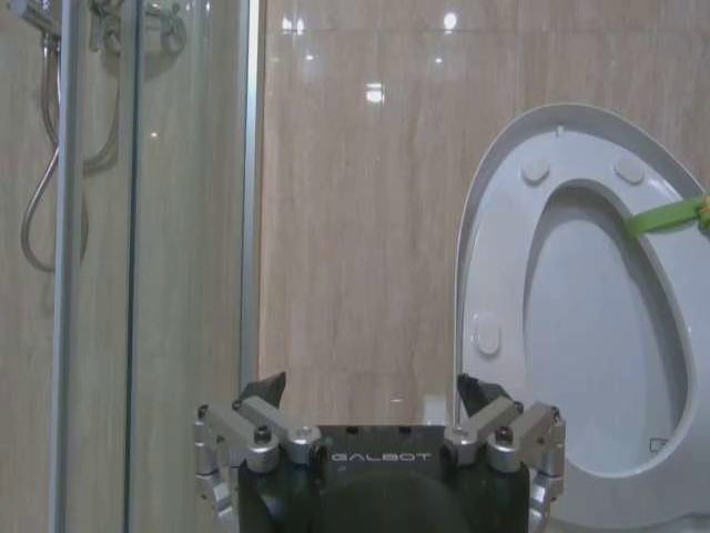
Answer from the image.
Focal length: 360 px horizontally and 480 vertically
Where along the depth axis is the point at (505,227), counting from the camera in centimeters? Reply in plain English.
The estimated depth of the point at (505,227) from the camera is 52.1 centimetres.
What is the distance between the point at (336,304) and the point at (424,130), measured point to point in centimeters? Reply in plain English.
The distance of the point at (336,304) from the point at (424,130) is about 35.2 centimetres.
Checking: how far is the point at (612,163) from my camera right now in centimeters? Reply in plain English.
The point at (612,163) has a depth from the camera of 52.2 centimetres.
Need depth of the point at (687,42) from the camera. [centimeters] Reply in plain English.
The point at (687,42) has a depth from the camera of 75.7 centimetres.
Checking: how far is the point at (298,400) from my camera right now in centimeters? Reply in plain English.
The distance between the lens and the point at (298,400) is 76.7 centimetres.
Depth reading at the point at (336,304) in centimeters? Reply in plain English.
The camera's distance to the point at (336,304) comes out to 78.2 centimetres.
Is the point at (563,253) farther from the camera than the point at (424,130), or is it the other way around? Reply in plain English.
Of the pair the point at (563,253) and the point at (424,130), the one farther out is the point at (424,130).
